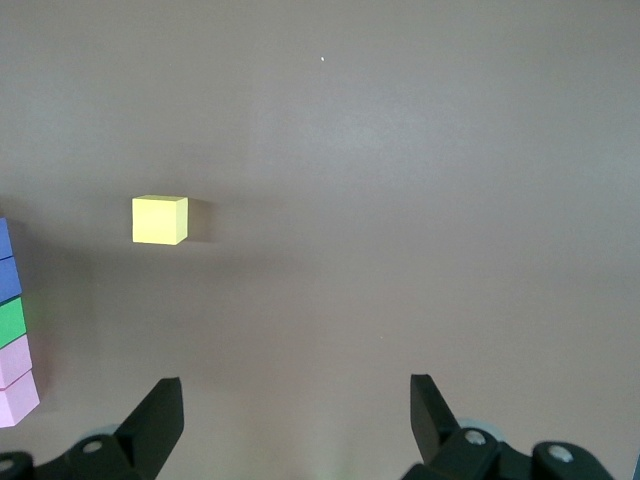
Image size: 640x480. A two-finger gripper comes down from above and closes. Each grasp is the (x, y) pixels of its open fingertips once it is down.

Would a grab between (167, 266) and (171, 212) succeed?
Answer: No

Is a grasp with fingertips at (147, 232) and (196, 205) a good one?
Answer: No

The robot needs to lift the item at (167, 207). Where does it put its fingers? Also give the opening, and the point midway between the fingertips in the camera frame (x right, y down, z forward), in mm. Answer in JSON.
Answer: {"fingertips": [[162, 190], [163, 246]], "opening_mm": 83, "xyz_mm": [-234, -34, 568]}

